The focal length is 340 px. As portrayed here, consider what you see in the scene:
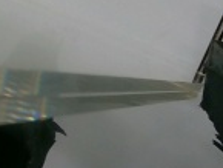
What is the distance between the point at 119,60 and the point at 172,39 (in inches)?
1.55

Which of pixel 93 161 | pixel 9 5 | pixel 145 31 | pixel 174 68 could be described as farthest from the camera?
pixel 9 5

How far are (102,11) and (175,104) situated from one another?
0.094 meters

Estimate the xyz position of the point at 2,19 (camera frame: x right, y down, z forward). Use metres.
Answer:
(-0.081, -0.048, 0.241)

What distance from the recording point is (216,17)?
23.0cm

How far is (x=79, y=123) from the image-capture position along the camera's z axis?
7.09 inches

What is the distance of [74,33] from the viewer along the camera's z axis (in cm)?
22.8

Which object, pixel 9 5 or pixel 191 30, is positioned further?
pixel 9 5

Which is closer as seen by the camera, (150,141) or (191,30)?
(150,141)

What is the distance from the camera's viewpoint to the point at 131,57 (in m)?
0.210

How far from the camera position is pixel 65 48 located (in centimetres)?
21.8

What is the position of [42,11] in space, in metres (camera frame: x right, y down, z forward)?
(-0.052, -0.054, 0.245)

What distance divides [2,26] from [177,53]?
4.91 inches

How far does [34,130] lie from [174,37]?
163mm

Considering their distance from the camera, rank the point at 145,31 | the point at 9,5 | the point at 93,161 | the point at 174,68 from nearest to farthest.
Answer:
the point at 93,161 < the point at 174,68 < the point at 145,31 < the point at 9,5

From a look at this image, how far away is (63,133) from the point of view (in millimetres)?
176

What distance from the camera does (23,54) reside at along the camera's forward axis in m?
0.216

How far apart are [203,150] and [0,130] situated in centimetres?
12.0

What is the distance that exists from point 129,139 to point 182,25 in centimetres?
9.4

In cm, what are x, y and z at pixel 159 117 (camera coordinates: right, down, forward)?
(2.5, 1.7, 18.0)

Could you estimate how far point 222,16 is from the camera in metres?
0.228

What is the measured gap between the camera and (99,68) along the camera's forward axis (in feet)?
0.672
